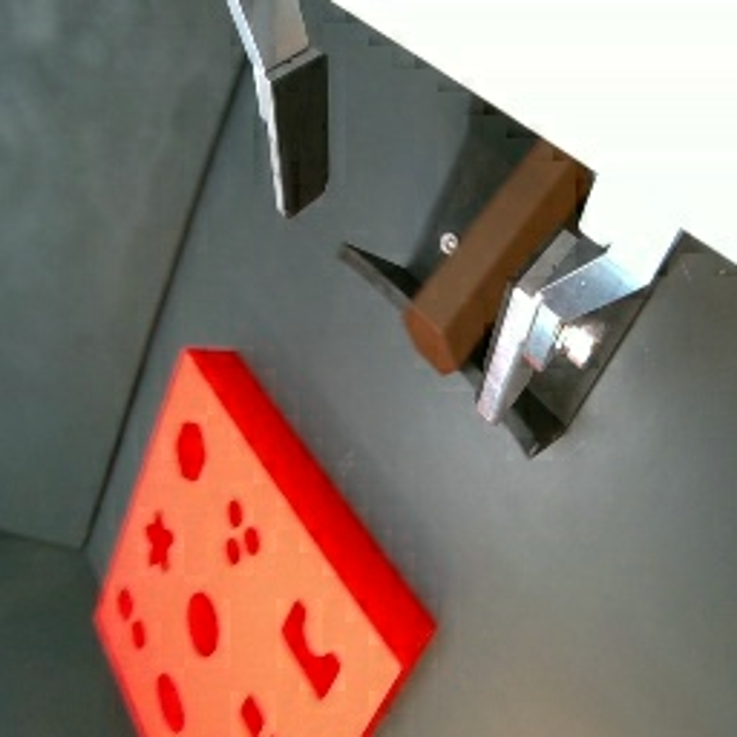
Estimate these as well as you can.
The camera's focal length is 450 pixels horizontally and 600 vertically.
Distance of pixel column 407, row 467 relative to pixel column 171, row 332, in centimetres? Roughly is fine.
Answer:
26cm
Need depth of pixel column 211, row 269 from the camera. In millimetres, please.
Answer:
399mm
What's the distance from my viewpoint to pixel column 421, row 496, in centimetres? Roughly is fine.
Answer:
29cm
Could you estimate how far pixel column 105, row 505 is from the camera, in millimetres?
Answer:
497mm
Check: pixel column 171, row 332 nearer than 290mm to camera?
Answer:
No
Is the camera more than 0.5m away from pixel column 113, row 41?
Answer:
No
